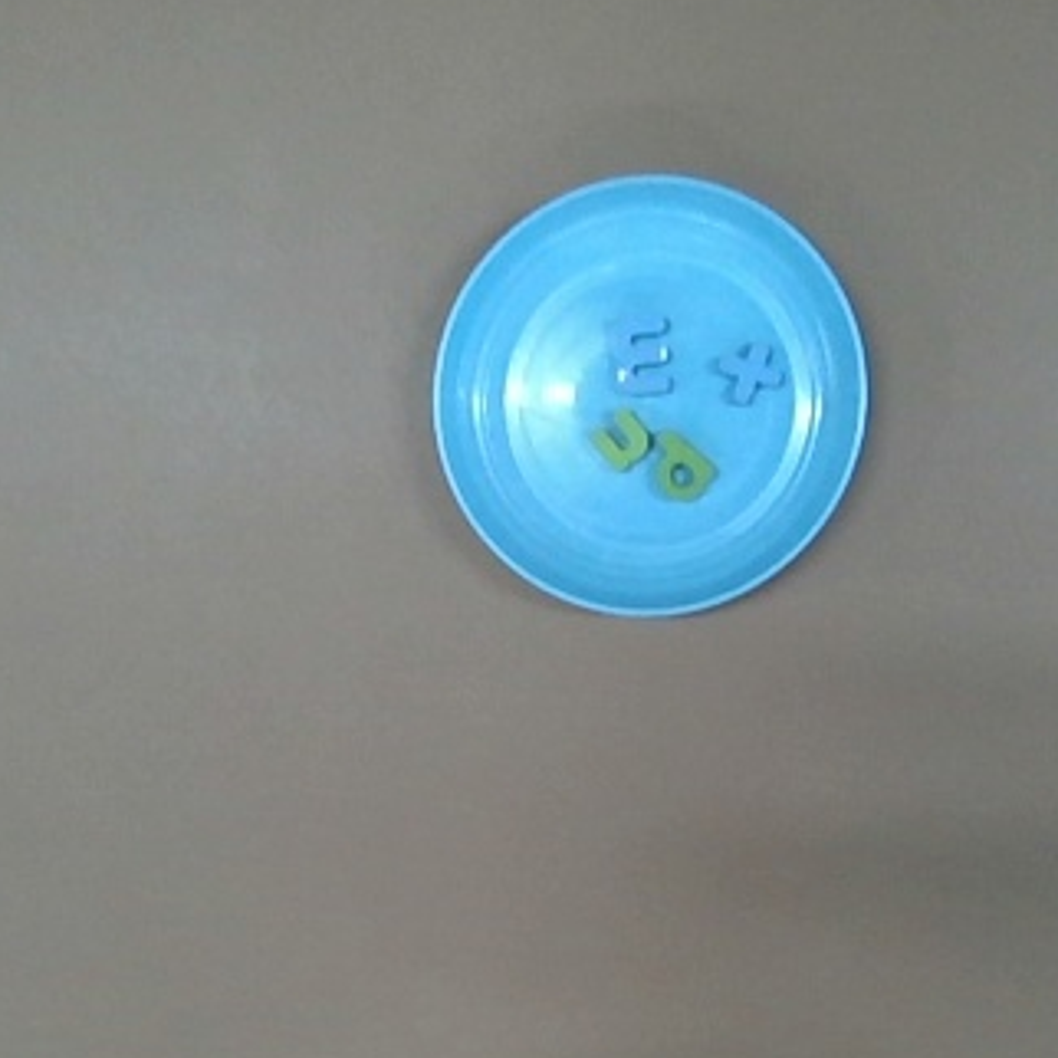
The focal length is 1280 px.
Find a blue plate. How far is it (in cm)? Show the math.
Position in the image: (652, 363)
Opposite edges: (650, 179), (650, 616)
Size in pixels = 616 - 179 = 437 px
Actual size: about 19.9 cm
Distance from the camera = focal length * actual size / size in pixels = 1280 * 19.9 / 437 = 58.3 cm
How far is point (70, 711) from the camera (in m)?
0.658
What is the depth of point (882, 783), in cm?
63.1
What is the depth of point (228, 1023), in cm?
67.9
